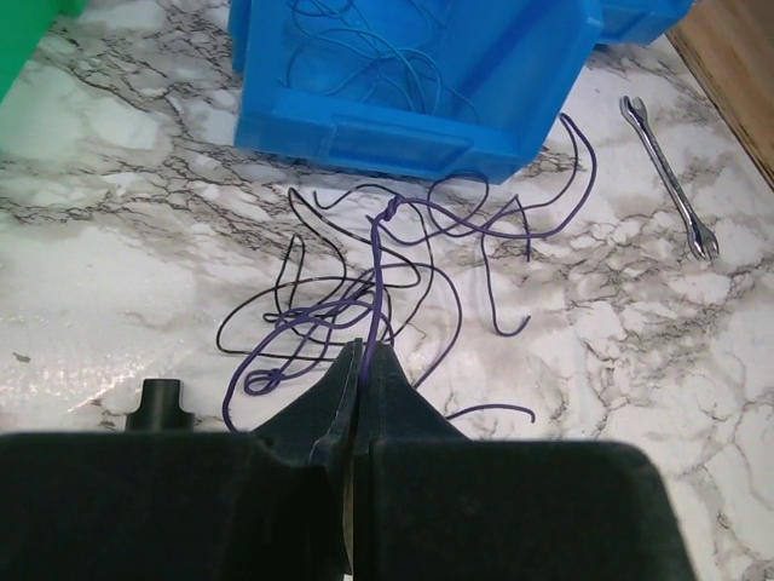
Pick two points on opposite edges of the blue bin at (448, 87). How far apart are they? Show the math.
Actual span ≈ 15.1 cm
Edges: (243, 91), (569, 91)
Span in pixels = 569 − 243 = 326 px
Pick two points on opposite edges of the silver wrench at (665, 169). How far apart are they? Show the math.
Actual span ≈ 14.9 cm
Edges: (629, 98), (710, 258)
Span in pixels = √((710 − 629)² + (258 − 98)²) = 179 px
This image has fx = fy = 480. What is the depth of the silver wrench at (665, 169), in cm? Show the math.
Distance from the camera = focal length × actual span ÷ span in pixels = 480 × 14.9 ÷ 179 = 40.0 cm
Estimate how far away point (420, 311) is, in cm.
26.6
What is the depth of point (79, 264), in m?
0.204
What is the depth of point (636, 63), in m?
0.413
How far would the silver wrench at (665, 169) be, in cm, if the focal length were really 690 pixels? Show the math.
Distance from the camera = focal length × actual span ÷ span in pixels = 690 × 14.9 ÷ 179 = 57.4 cm
